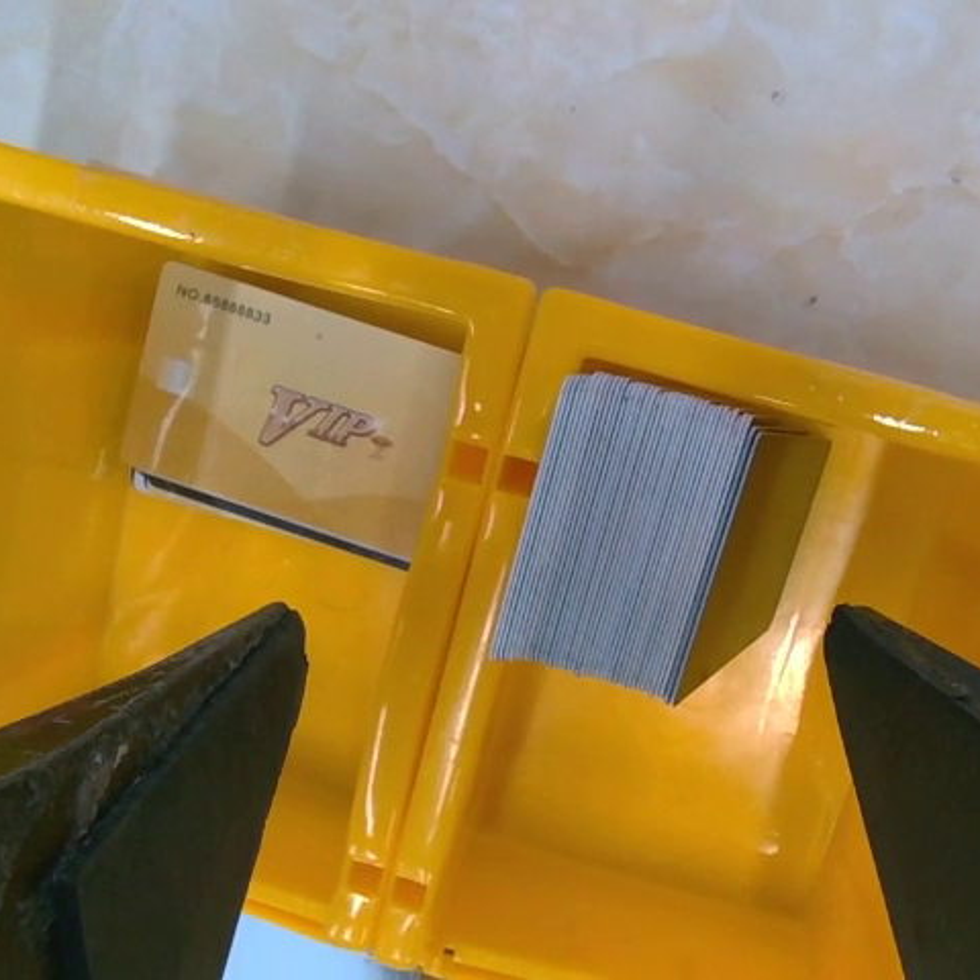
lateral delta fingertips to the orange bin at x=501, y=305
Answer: Estimate: 1.2 cm to the left.
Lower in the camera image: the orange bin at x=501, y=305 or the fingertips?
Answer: The fingertips are lower in the camera image.
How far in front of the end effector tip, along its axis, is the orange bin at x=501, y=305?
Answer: The orange bin at x=501, y=305: 5.0 cm.
